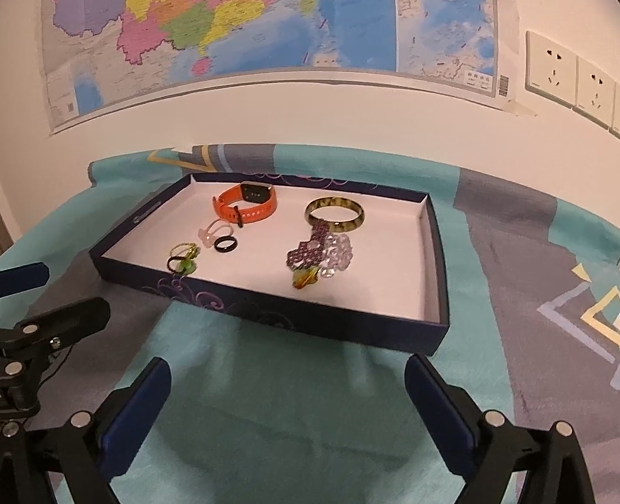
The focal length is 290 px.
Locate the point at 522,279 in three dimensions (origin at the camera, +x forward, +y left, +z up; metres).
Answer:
(0.225, -0.209, -0.020)

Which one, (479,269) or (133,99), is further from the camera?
(133,99)

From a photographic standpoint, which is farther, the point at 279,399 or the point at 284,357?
the point at 284,357

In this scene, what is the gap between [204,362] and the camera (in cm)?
16.4

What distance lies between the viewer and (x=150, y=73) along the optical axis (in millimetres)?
367

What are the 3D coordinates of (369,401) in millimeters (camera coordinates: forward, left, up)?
(145, -35, -84)

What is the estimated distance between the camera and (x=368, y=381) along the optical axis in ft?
0.51

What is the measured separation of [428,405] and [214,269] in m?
0.20

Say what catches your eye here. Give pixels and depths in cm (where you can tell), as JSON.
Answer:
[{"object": "dark blue shallow box", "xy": [274, 317], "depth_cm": 18.3}, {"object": "black ring", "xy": [226, 245]}, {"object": "orange watch", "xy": [244, 205]}, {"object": "mottled bangle", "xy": [335, 212]}]

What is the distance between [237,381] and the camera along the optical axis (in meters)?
0.15

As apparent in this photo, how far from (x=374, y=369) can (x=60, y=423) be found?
8.48 inches

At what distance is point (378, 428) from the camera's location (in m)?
0.13

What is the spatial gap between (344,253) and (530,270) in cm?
20.2

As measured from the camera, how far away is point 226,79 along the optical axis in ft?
1.18

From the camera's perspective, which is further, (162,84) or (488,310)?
(162,84)

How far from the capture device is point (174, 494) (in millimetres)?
94

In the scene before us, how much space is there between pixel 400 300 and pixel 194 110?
0.41 m

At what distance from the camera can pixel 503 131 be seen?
0.988 feet
